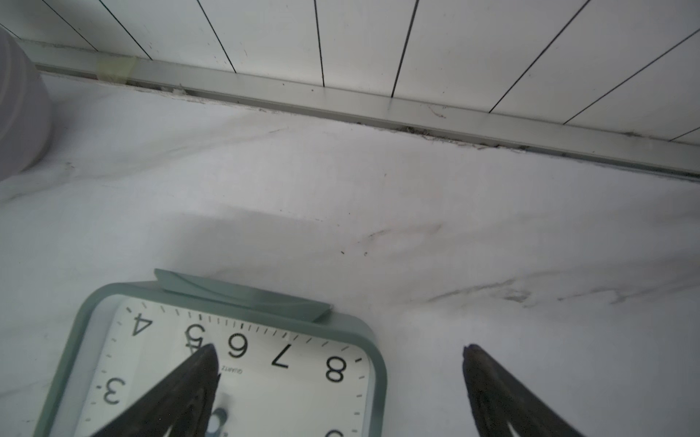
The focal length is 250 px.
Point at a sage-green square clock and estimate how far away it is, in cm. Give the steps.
Location: (234, 362)
Edges: (62, 353), (380, 353)
Size in pixels = 380 - 62 = 318 px
True size ≈ 14.5 cm
Distance = focal length · true size / size in pixels = 250 · 14.5 / 318 = 11.4 cm
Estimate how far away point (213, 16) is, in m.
0.159
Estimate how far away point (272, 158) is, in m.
0.172
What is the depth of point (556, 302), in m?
0.148
